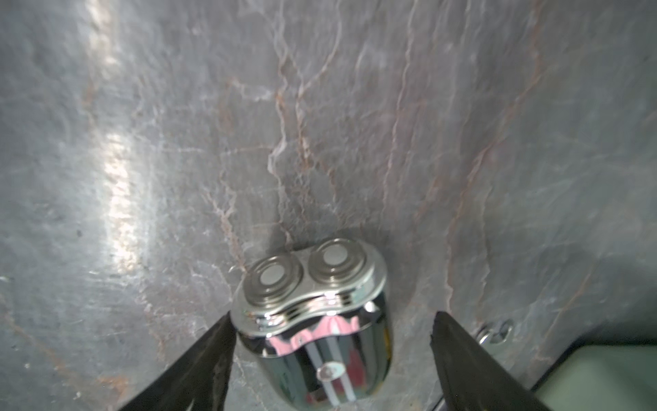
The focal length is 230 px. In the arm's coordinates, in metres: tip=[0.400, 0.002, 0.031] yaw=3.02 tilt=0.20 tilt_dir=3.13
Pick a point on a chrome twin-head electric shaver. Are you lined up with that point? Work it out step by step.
Chrome twin-head electric shaver: at (312, 320)
Where the gripper would land: (331, 329)
Offset right in the picture ≈ -0.009 m
Offset up in the picture ≈ 0.022 m
Picture right, in the arm's axes = (cos(yaw), sin(yaw)) = (cos(3.02), sin(3.02)) = (-0.993, 0.121)
Picture up, in the arm's axes = (-sin(yaw), cos(yaw)) = (-0.121, -0.993)
Move = offset right * picture right + offset up * picture up = -0.009 * (-0.993, 0.121) + 0.022 * (-0.121, -0.993) = (0.006, -0.023) m
Goal = tip + move = (0.400, 0.002) + (0.006, -0.023) = (0.406, -0.021) m
Length of the move = sqrt(0.006^2 + (-0.023)^2) = 0.024 m
Lined up (within 0.02 m)? 0.024 >= 0.02, so no
